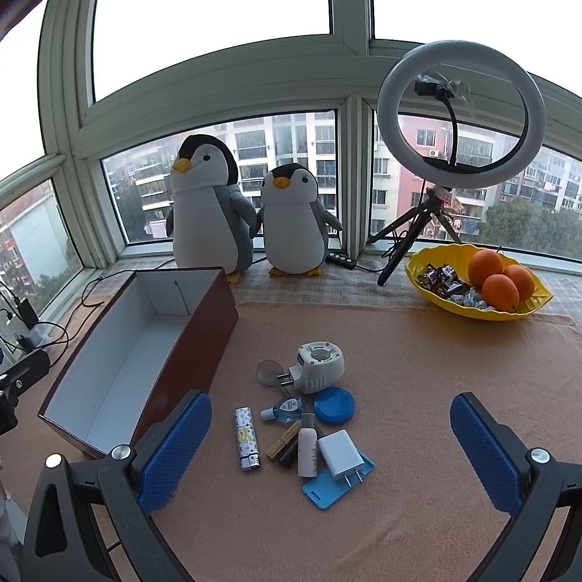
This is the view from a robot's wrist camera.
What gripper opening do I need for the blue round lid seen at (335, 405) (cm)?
5
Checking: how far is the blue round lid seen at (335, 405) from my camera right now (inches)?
13
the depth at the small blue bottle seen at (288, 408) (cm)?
32
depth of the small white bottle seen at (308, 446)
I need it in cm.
28
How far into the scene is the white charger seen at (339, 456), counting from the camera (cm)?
27
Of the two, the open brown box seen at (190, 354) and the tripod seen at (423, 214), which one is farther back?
tripod
